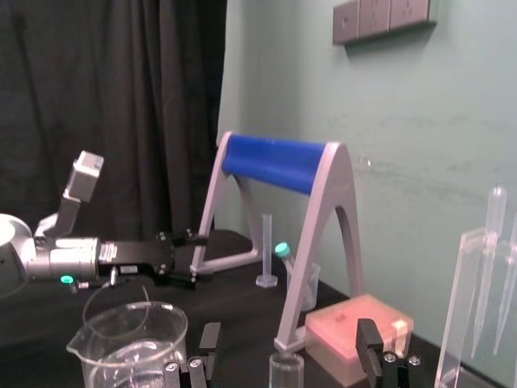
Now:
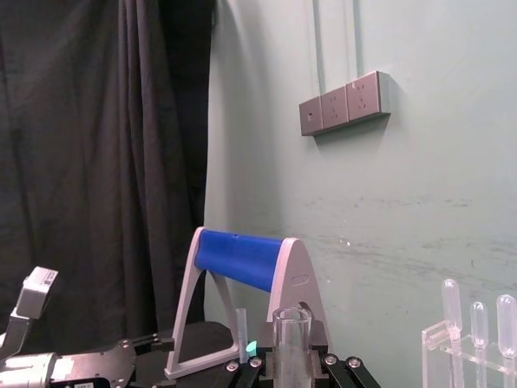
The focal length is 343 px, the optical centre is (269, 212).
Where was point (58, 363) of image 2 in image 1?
[103, 247]
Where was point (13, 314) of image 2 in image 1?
[65, 196]
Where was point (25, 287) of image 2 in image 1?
[77, 170]
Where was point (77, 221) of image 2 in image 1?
[89, 124]
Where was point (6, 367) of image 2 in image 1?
[57, 246]
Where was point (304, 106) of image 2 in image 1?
[339, 10]
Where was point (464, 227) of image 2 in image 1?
[496, 151]
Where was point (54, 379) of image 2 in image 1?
[102, 261]
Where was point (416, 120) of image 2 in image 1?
[466, 31]
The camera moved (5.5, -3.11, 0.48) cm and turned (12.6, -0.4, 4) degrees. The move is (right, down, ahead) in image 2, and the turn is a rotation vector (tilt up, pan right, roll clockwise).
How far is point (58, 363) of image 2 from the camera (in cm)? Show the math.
Match in image 1: (103, 247)
Lens distortion: small
Corrected for the turn = (103, 247) rotated by (-12.6, 0.4, -4) degrees = (103, 338)
Shift in x = 103 − 58 = 45 px
Pixels from centre = 103 − 269 = -166 px
Depth = (focal length × move right − pixels from centre × move ahead) / shift = (343 × 5.5 − (-166) × 0.48) / 45 = (1886.5 − (-79.68)) / 45 = 1966.18 / 45 = 43.7 cm
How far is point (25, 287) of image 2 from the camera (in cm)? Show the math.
Match in image 1: (77, 170)
Lens distortion: small
Corrected for the turn = (77, 170) rotated by (-12.6, 0.4, -4) degrees = (80, 259)
Shift in x = 80 − 25 = 55 px
Pixels from centre = 80 − 269 = -189 px
Depth = (focal length × move right − pixels from centre × move ahead) / shift = (343 × 5.5 − (-189) × 0.48) / 55 = (1886.5 − (-90.72)) / 55 = 1977.22 / 55 = 35.9 cm
